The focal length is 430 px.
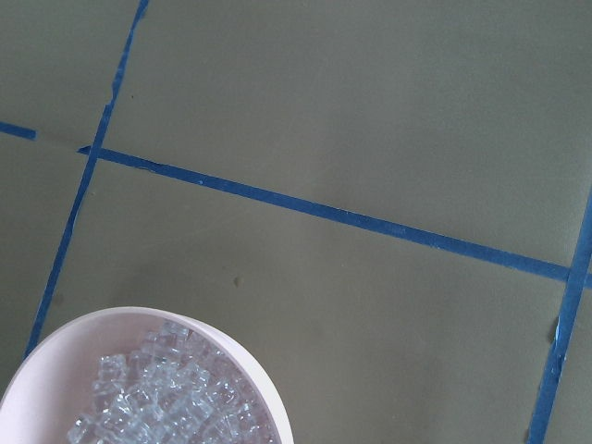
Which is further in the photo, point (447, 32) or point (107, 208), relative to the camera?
point (107, 208)

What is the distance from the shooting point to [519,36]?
0.317 m

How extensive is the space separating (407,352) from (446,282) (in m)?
0.058

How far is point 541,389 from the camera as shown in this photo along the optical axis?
0.942 ft

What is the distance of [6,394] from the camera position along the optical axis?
0.275 meters

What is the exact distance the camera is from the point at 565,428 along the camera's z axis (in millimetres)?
281

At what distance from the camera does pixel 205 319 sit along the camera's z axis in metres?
0.351

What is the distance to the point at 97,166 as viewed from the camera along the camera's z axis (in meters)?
0.394

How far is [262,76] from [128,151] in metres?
0.140

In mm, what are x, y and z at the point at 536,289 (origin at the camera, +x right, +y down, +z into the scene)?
(167, 48, 295)

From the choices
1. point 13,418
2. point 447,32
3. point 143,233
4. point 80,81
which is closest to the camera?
point 13,418

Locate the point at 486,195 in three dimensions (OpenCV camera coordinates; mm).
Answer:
(138, -18, 310)

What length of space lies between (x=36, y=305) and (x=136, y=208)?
5.23 inches

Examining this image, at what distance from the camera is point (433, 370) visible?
12.01 inches

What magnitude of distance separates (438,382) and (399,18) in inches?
11.01

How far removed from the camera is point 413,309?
0.313 metres

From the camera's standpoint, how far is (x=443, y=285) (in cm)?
31.0

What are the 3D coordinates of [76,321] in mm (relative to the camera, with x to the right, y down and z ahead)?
(-138, 63, 267)

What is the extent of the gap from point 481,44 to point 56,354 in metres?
0.376

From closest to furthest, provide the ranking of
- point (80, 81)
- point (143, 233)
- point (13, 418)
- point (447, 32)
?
point (13, 418)
point (447, 32)
point (143, 233)
point (80, 81)

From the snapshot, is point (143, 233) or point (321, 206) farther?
point (143, 233)

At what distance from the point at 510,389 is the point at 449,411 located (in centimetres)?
4.4

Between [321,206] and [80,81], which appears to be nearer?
[321,206]
